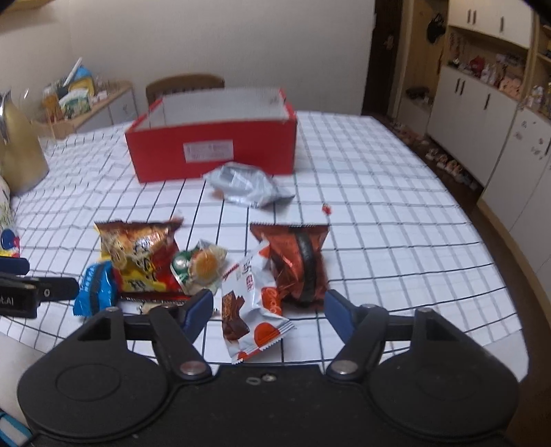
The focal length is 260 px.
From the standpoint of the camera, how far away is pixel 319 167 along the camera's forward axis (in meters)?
0.459

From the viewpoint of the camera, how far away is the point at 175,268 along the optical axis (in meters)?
0.249

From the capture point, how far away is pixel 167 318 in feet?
0.267

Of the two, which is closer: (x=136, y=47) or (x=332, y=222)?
(x=332, y=222)

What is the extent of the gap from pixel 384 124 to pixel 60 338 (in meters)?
3.174

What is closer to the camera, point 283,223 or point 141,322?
point 141,322

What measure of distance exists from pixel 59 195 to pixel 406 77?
3339 millimetres

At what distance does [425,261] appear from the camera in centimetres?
30.4

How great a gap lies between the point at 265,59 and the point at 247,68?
10.5cm

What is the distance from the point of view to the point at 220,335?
23.7 cm

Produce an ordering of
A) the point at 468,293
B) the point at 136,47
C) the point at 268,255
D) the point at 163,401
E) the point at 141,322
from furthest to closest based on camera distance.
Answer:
1. the point at 136,47
2. the point at 468,293
3. the point at 268,255
4. the point at 141,322
5. the point at 163,401

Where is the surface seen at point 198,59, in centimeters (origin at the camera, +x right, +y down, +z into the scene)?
(-36.1, -88.1, 103.3)

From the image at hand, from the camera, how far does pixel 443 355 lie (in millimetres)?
54

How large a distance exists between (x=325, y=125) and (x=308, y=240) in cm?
47.6

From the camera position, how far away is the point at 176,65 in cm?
103.7

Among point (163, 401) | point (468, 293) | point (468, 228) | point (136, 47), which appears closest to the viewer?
point (163, 401)

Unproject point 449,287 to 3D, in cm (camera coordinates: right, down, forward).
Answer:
(23.5, 7.0, 27.2)

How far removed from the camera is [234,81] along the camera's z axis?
1149 mm

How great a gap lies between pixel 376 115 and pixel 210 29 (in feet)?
8.214

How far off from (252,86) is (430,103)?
2082 millimetres

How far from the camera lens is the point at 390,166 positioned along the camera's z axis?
0.476m

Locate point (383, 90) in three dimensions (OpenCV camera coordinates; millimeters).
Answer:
(1414, -1790, 2606)

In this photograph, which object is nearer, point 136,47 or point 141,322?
point 141,322
